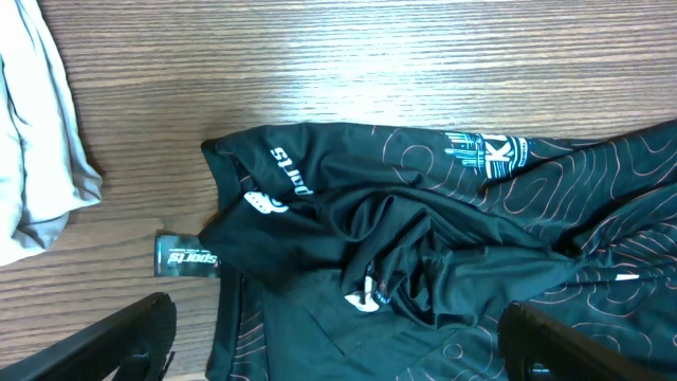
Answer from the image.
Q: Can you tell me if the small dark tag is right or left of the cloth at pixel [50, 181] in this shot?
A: right
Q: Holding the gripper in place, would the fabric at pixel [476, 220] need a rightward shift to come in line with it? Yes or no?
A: no
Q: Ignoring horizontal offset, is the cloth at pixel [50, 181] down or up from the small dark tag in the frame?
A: up
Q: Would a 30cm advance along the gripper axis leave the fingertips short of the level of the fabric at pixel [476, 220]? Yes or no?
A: no
